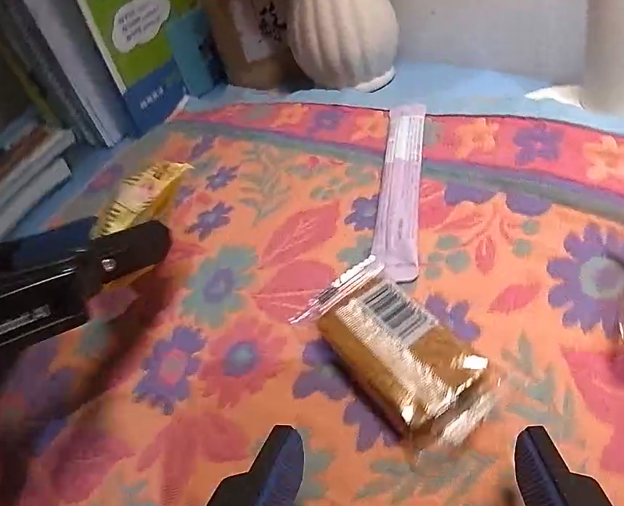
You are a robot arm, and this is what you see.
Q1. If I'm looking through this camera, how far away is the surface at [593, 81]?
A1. Roughly 22.8 cm from the viewpoint.

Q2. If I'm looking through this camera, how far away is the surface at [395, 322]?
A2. Roughly 16.0 cm from the viewpoint.

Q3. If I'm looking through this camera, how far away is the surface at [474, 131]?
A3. Roughly 23.5 cm from the viewpoint.

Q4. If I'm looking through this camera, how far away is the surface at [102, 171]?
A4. Roughly 38.8 cm from the viewpoint.

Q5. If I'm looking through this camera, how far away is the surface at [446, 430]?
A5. Roughly 13.7 cm from the viewpoint.

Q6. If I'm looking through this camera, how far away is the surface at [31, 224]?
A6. Roughly 41.7 cm from the viewpoint.

